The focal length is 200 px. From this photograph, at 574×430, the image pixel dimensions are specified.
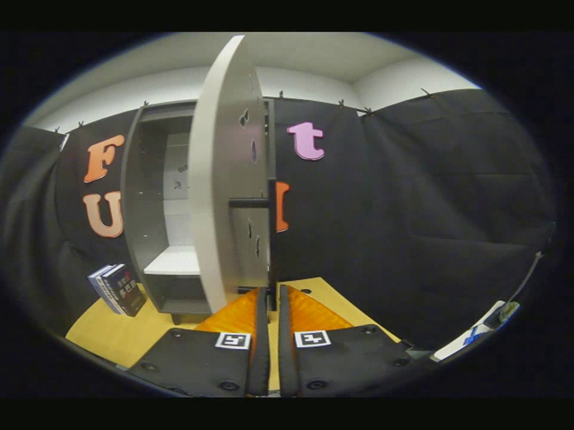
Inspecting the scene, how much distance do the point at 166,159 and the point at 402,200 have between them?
1167 millimetres

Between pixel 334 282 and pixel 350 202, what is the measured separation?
549mm

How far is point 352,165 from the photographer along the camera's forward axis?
3.434ft

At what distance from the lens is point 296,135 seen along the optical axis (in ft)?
3.066

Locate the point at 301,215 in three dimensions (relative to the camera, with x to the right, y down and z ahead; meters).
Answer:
(0.071, 0.001, 0.984)

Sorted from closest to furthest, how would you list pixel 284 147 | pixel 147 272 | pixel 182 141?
1. pixel 147 272
2. pixel 182 141
3. pixel 284 147

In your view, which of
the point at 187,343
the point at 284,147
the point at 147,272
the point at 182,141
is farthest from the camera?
the point at 284,147

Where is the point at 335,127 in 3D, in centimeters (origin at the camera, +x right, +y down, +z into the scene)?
(28.6, -57.5, 99.6)

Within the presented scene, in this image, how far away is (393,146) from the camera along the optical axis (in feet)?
3.108

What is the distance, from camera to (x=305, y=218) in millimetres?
992

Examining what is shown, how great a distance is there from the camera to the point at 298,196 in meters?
0.970

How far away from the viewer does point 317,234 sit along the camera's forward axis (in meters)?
1.022

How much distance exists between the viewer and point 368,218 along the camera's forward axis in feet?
3.642

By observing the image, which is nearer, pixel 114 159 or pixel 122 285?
pixel 122 285

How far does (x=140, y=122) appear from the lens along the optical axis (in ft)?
1.255

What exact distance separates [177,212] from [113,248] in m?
0.528

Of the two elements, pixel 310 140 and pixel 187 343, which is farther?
pixel 310 140

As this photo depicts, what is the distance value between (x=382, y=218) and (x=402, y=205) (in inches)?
6.56

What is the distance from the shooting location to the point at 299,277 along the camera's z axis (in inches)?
40.24

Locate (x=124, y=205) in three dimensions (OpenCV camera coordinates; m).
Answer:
(-0.395, -0.034, 0.359)

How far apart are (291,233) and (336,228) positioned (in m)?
0.259

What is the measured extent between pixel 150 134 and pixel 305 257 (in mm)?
957

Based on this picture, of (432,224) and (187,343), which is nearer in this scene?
(187,343)
